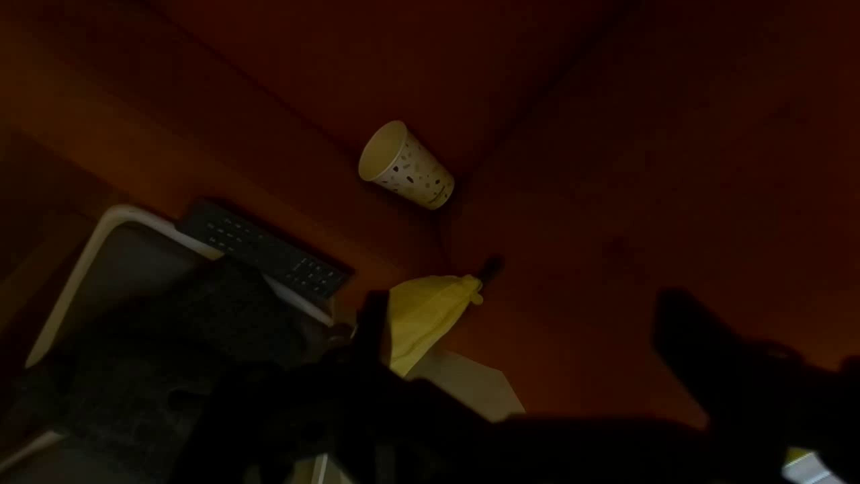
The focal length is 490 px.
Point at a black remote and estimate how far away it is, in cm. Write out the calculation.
Position in the image: (210, 224)
Endpoints: (186, 213), (339, 288)
Apparent size = √((339 - 186)² + (288 - 213)²) = 170 px
Actual size ≈ 16.6 cm
Depth = focal length × actual size / apparent size = 490 × 16.6 / 170 = 47.8 cm
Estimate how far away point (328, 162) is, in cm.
61.1
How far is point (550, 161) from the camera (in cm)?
59.4
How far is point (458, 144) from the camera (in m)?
0.667
